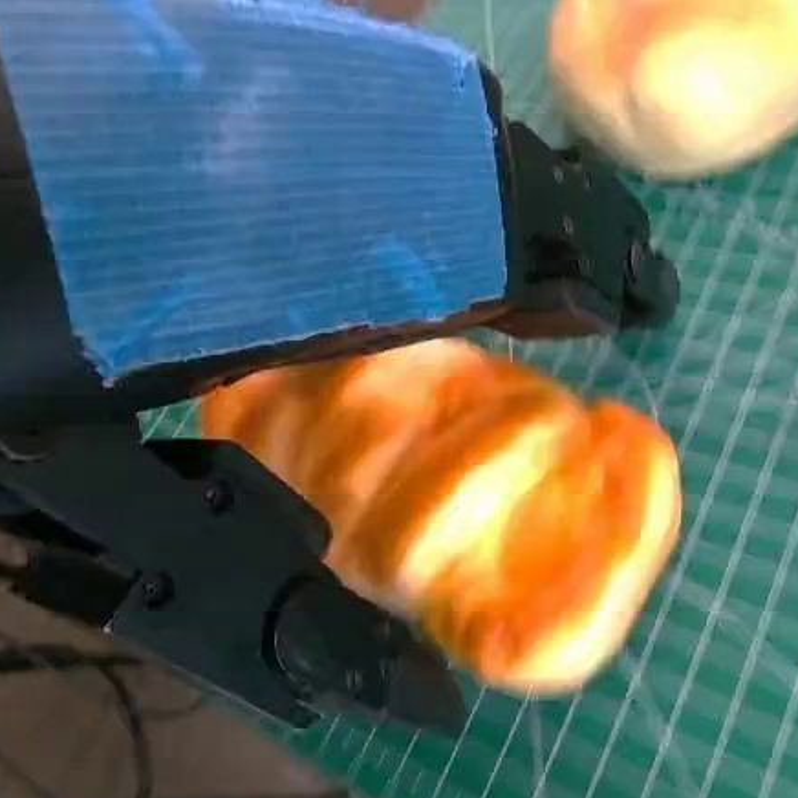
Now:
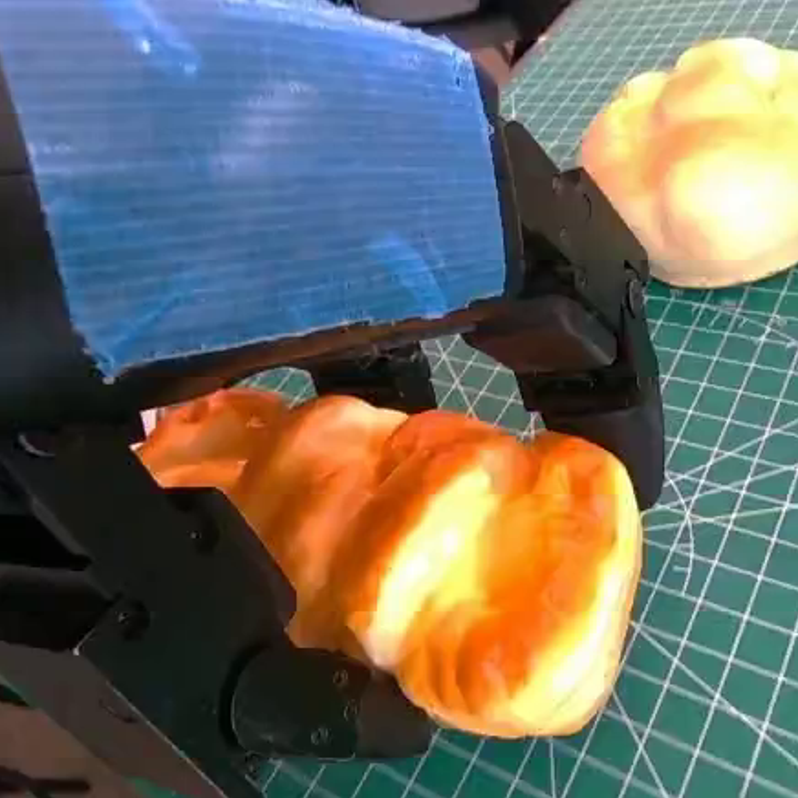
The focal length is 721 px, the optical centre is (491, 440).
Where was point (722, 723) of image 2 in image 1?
[681, 592]
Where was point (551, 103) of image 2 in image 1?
out of view
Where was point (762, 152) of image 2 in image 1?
[732, 32]
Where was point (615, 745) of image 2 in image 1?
hidden
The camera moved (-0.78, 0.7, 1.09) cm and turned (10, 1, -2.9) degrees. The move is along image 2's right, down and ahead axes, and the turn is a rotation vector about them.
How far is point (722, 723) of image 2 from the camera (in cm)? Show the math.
Same point in image 1: (681, 592)
Lens distortion: small
With the camera's turn undone = (681, 592) rotated by (-10, -1, 2.9) degrees = (666, 739)
Disparity in x = 666 - 722 = -56 px
Pixels from centre = 666 - 491 = 175 px
Depth = (focal length * move right - pixels from centre * move ahead) / disparity = (721 * (-0.78) - 175 * 1.09) / (-56) = (-562.38 - 190.75) / (-56) = -753.13 / (-56) = 13.4 cm
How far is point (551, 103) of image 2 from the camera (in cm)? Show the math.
Same point in image 1: out of view, so can't triangulate
Estimated depth: about 30.4 cm
